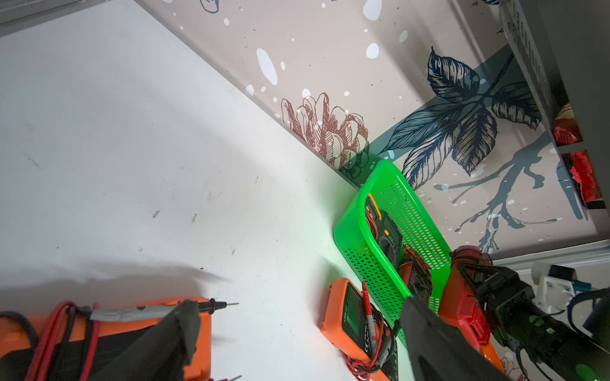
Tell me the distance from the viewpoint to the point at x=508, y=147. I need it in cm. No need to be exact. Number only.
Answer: 48
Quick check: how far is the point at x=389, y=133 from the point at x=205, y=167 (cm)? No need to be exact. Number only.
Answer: 40
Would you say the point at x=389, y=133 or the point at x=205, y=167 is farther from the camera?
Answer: point at x=389, y=133
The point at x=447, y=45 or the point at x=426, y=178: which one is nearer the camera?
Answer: point at x=447, y=45
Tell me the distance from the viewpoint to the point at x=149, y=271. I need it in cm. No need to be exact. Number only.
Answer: 21
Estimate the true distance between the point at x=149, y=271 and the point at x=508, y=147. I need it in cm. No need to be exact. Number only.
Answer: 69
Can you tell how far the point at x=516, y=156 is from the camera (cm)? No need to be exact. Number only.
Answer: 49
